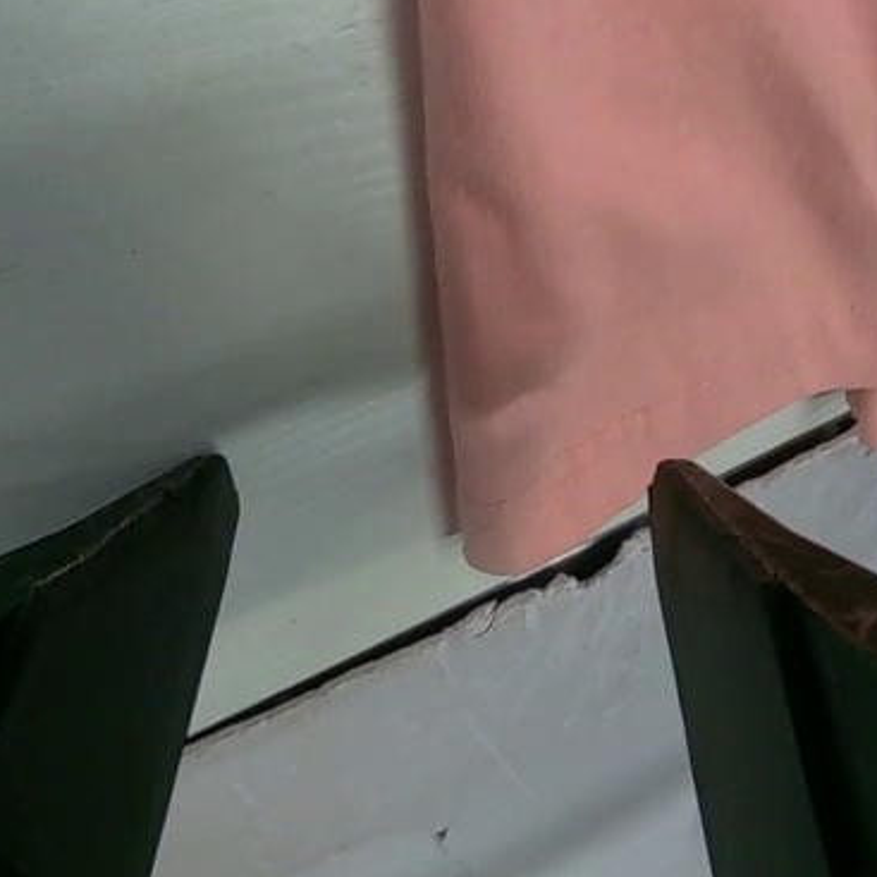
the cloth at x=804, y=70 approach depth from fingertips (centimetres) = 5.6
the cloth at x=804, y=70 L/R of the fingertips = right
